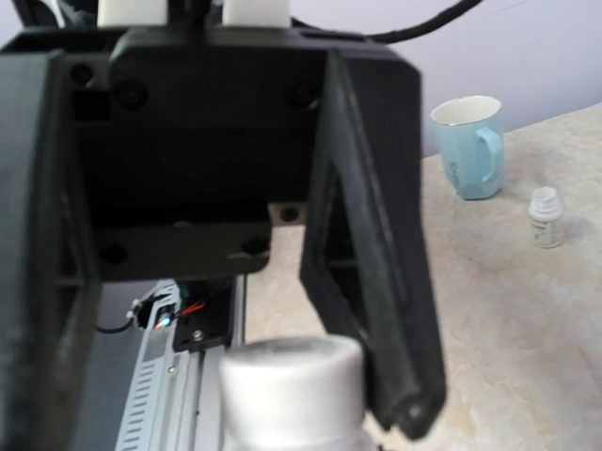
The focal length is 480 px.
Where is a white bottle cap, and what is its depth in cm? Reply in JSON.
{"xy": [292, 390], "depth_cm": 7.1}
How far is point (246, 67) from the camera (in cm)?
10.2
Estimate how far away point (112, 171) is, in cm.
11.6
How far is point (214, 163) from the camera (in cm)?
12.1
